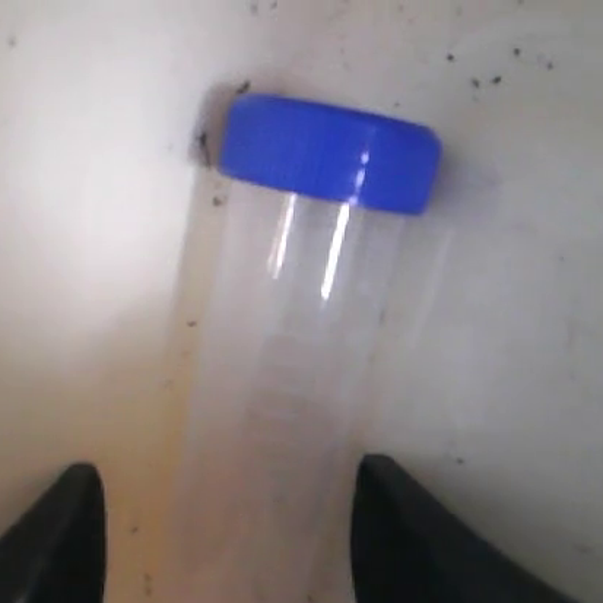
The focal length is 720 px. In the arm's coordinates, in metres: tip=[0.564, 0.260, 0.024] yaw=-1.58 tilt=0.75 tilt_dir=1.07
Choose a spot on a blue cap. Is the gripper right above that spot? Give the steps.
Blue cap: pixel (326, 152)
Spot straight below the gripper: (276, 506)
Error right in the picture ~ 0.018 m
Error up in the picture ~ 0.058 m
Picture right, in the arm's axes = (cos(yaw), sin(yaw)) = (cos(-1.58), sin(-1.58)) = (-0.009, -1.000)
Picture up, in the arm's axes = (-sin(yaw), cos(yaw)) = (1.000, -0.009)
Move = error right * picture right + error up * picture up = 0.018 * (-0.009, -1.000) + 0.058 * (1.000, -0.009) = (0.058, -0.019) m
New position = tip + move = (0.564, 0.260) + (0.058, -0.019) = (0.622, 0.241) m
Length of the move = sqrt(0.058**2 + (-0.019)**2) = 0.061 m
Lined up (within 0.02 m)? 0.061 >= 0.02, so no
